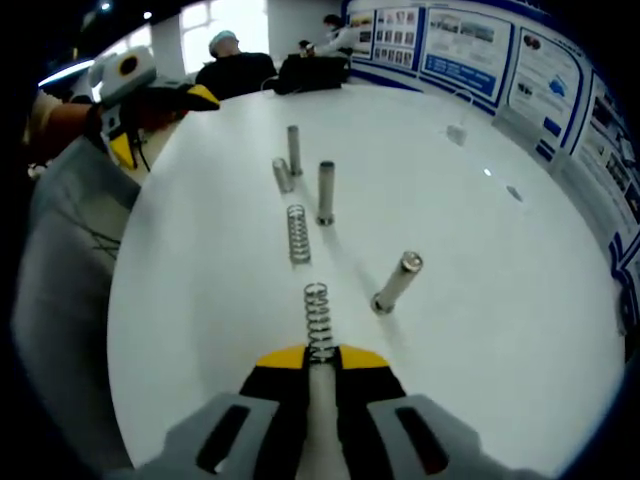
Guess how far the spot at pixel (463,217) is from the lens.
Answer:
approximately 201 millimetres
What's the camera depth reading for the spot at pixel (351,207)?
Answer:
approximately 199 millimetres
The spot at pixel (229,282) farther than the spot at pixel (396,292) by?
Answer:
approximately 37 millimetres
